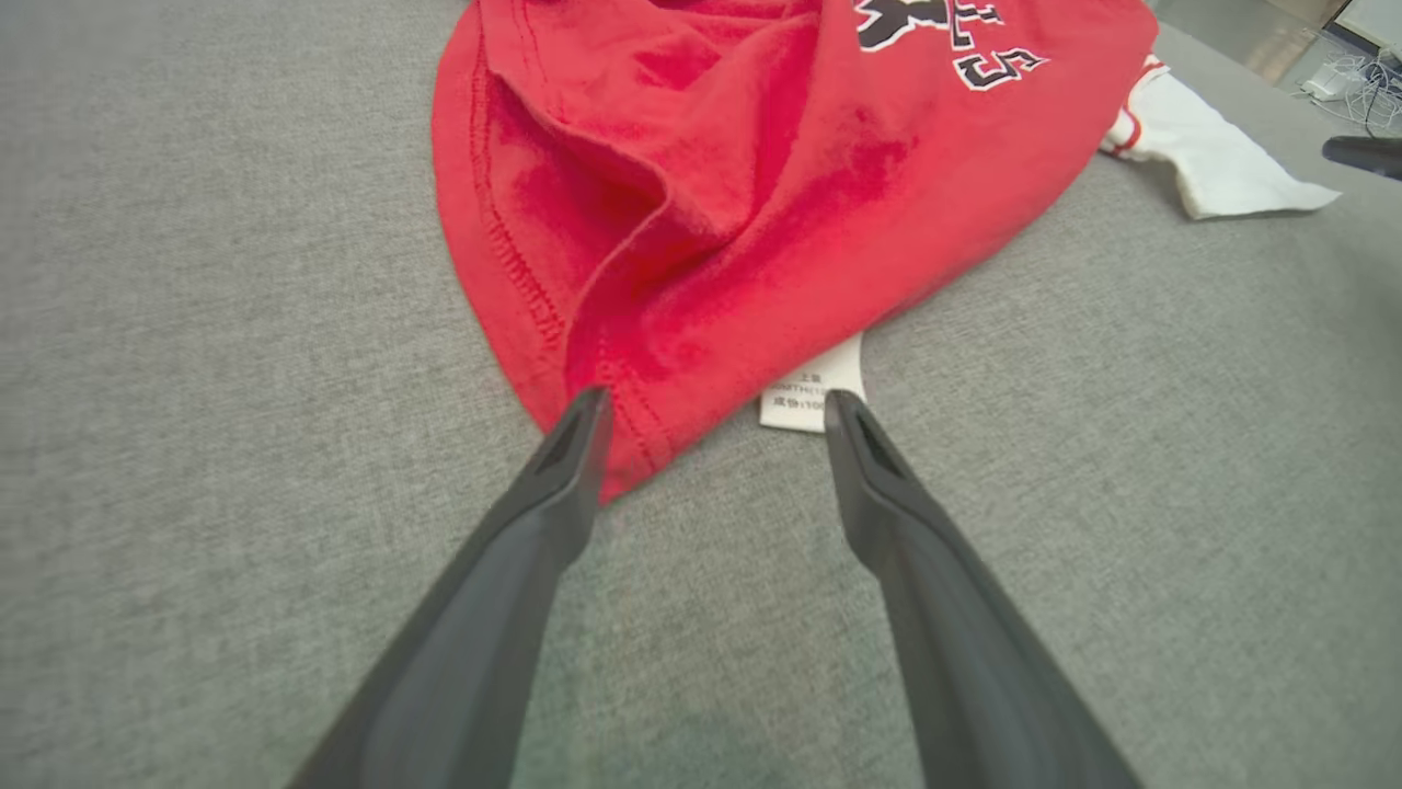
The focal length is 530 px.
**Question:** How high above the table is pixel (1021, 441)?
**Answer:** 0 mm

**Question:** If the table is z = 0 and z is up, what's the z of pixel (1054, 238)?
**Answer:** 0 mm

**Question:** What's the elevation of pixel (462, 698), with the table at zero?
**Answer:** 34 mm

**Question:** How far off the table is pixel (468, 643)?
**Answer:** 33 mm

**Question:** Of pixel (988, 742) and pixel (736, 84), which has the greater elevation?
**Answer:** Pixel (988, 742)

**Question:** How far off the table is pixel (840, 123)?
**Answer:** 27 mm

